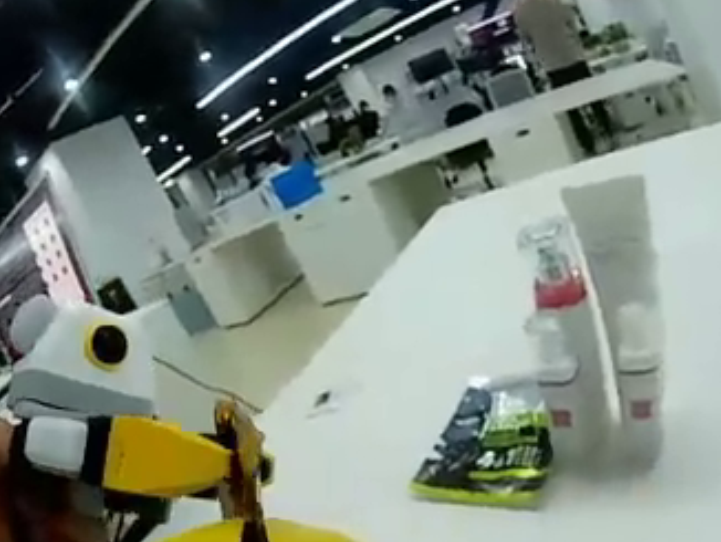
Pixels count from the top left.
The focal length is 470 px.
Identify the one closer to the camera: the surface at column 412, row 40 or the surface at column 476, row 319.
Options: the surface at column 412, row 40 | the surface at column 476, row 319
the surface at column 476, row 319
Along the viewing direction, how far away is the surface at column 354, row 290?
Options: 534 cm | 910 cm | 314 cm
314 cm
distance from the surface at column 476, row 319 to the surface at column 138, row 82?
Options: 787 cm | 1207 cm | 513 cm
513 cm
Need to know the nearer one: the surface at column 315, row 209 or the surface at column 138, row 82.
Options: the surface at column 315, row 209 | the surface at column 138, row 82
the surface at column 315, row 209
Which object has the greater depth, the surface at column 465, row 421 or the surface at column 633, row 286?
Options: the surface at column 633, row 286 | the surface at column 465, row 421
the surface at column 465, row 421
